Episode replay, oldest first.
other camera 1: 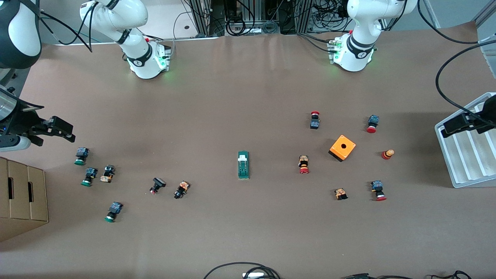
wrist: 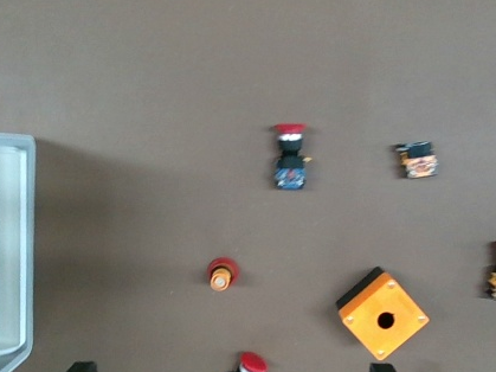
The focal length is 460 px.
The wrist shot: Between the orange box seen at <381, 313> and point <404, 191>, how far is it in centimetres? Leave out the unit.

15.7

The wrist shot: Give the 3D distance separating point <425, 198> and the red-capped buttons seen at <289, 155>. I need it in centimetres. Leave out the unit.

18.6

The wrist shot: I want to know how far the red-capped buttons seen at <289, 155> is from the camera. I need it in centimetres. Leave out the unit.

55.4

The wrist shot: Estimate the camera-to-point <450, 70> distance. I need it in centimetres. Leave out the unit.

56.3

